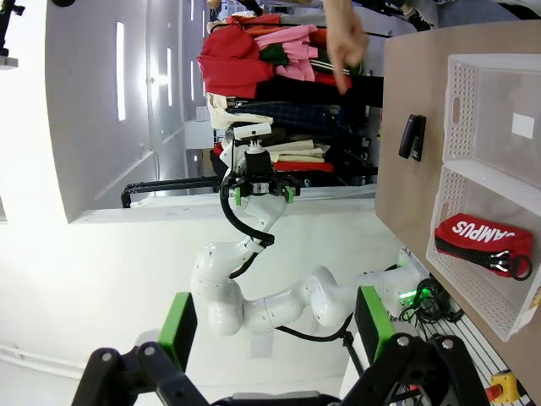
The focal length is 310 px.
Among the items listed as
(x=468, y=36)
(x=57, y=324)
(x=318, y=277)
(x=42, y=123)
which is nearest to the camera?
(x=468, y=36)

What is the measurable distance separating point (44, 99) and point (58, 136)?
0.289 meters

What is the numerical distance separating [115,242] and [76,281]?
556mm

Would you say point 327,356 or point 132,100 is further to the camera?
point 132,100

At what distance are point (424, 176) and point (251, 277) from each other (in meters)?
1.633

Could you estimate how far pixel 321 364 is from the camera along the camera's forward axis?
257.7cm

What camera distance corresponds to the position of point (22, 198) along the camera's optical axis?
1705 mm

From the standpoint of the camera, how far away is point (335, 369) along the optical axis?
2.637 metres

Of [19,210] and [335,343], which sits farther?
[335,343]

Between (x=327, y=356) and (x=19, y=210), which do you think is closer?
(x=19, y=210)

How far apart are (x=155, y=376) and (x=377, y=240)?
222.7 centimetres

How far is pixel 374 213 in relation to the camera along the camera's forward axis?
6.773 feet

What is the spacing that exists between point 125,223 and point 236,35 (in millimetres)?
1354

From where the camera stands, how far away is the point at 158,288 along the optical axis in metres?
2.047

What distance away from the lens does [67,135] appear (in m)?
1.793

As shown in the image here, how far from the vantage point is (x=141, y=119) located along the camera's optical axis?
3.346m

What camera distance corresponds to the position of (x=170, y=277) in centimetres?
202.4

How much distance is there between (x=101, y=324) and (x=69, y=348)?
63.1 cm

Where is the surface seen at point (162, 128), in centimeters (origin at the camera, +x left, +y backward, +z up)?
(158.3, -420.6, 114.7)

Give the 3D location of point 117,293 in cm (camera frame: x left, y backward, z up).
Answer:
(115.5, -204.4, -64.8)

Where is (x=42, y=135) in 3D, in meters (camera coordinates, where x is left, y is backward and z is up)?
(1.489, -1.572, 0.462)

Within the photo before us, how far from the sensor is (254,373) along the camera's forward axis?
2.529 m

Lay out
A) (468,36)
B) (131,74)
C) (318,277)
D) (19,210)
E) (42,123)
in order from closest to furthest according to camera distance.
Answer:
1. (468,36)
2. (318,277)
3. (42,123)
4. (19,210)
5. (131,74)
